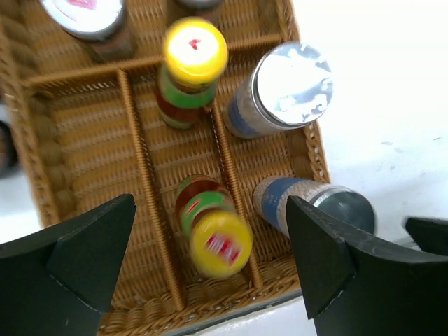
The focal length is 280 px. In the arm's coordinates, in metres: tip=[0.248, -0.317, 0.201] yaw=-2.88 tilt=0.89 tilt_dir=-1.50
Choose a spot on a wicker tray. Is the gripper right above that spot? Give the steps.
Wicker tray: at (42, 174)
Going straight down, the gripper lands at: (197, 193)
Offset right in the image ~ -0.136 m
Offset up in the image ~ 0.011 m
Image right, in the arm's axes = (cos(yaw), sin(yaw)) = (cos(-2.88), sin(-2.88)) = (-0.966, -0.259)
Image up, in the arm's axes = (-sin(yaw), cos(yaw)) = (0.259, -0.966)
Move = offset right * image right + offset up * image up = -0.136 * (-0.966, -0.259) + 0.011 * (0.259, -0.966) = (0.134, 0.025) m
Goal = tip + move = (0.248, -0.317) + (0.134, 0.025) = (0.382, -0.292) m
Distance to move = sqrt(0.134**2 + 0.025**2) = 0.136 m
Lined up (within 0.02 m)? 0.136 >= 0.02, so no
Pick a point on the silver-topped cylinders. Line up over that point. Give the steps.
Silver-topped cylinders: at (290, 77)
Going straight down, the gripper lands at: (197, 193)
Offset right in the image ~ 0.063 m
Offset up in the image ~ 0.080 m
Image right, in the arm's axes = (cos(yaw), sin(yaw)) = (cos(-2.88), sin(-2.88)) = (-0.966, -0.259)
Image up, in the arm's axes = (-sin(yaw), cos(yaw)) = (0.259, -0.966)
Move = offset right * image right + offset up * image up = 0.063 * (-0.966, -0.259) + 0.080 * (0.259, -0.966) = (-0.040, -0.094) m
Goal = tip + move = (0.248, -0.317) + (-0.040, -0.094) = (0.208, -0.411) m
Distance to move = sqrt((-0.040)**2 + (-0.094)**2) = 0.102 m
Already lined up (within 0.02 m)? 0.102 >= 0.02, so no
